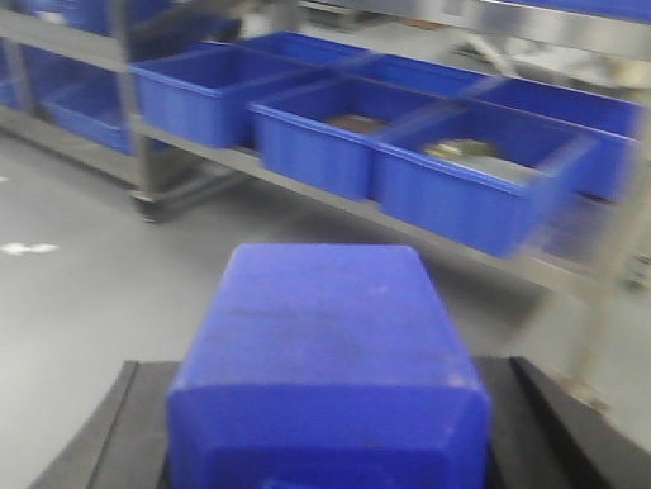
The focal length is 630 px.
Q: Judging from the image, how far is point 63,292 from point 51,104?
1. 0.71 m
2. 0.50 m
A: 1
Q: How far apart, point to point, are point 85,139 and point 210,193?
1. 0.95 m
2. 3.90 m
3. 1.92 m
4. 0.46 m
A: 4
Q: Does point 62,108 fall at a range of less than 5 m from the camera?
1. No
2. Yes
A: 2
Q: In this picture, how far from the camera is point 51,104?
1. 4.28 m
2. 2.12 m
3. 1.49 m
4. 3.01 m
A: 2
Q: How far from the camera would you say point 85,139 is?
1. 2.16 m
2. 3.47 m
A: 1
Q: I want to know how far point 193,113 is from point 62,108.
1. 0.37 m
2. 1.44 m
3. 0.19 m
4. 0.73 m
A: 4
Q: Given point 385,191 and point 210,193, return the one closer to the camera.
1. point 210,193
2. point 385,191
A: 2
